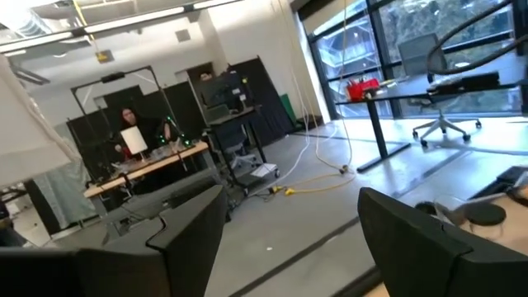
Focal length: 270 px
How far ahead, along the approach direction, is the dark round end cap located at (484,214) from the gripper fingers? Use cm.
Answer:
22 cm
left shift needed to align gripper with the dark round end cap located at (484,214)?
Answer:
no
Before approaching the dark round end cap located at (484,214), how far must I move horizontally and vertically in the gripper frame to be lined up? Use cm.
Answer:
right 29 cm, down 15 cm
